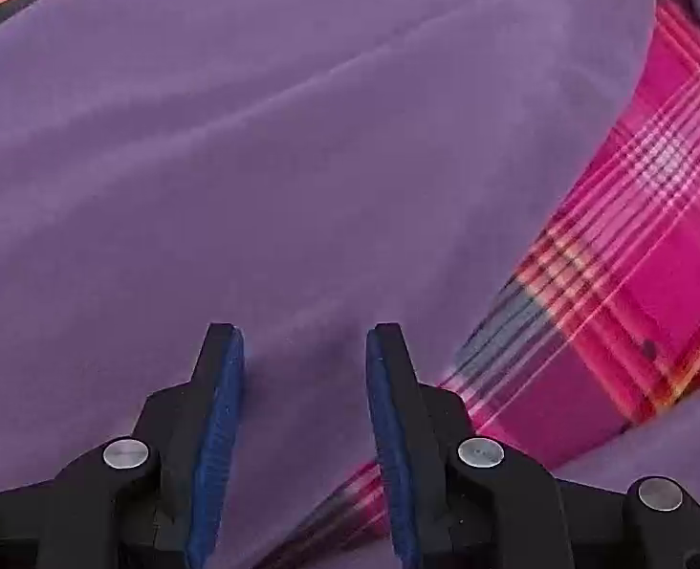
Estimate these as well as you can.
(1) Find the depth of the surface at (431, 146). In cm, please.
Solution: 16.8 cm
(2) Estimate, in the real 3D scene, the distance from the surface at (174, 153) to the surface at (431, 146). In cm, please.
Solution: 7.4 cm
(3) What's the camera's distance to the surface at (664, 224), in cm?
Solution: 18.3 cm
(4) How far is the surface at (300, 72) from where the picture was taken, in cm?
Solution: 16.8 cm
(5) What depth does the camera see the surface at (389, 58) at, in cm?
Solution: 17.1 cm
